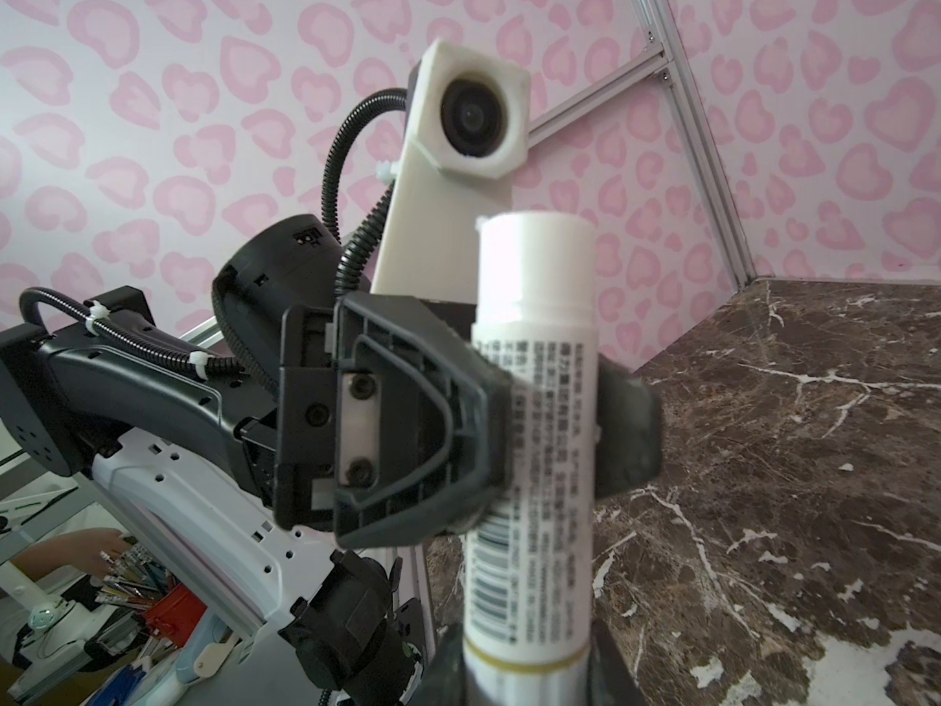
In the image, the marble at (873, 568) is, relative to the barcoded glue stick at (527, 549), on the right.
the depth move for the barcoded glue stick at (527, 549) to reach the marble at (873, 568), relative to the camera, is farther
